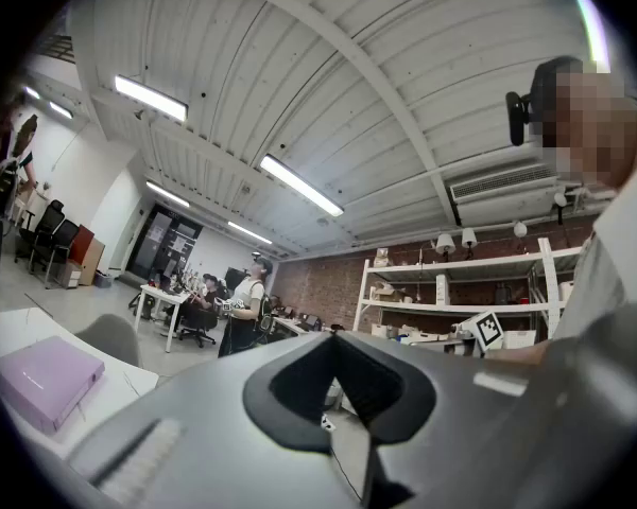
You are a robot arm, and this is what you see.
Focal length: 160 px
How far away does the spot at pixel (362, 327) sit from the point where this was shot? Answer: 96.6 inches
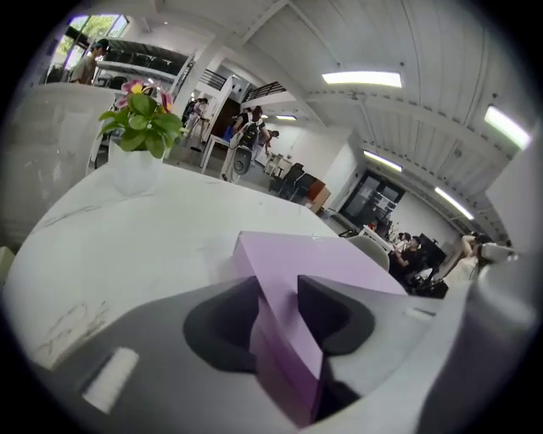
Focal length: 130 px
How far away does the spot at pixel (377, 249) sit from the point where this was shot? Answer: 24.2 inches
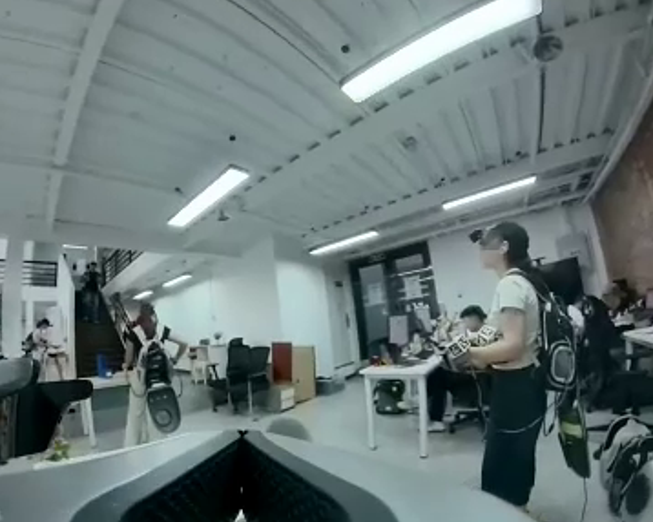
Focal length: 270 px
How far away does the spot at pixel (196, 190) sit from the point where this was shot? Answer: 114.5 inches
